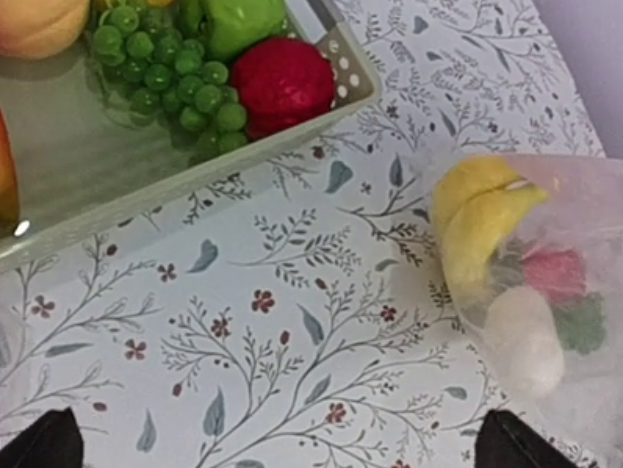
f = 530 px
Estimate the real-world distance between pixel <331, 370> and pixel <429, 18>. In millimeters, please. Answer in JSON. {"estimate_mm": 391}
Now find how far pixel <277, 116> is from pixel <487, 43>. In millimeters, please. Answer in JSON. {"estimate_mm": 370}
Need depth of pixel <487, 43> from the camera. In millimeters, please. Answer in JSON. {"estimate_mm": 585}
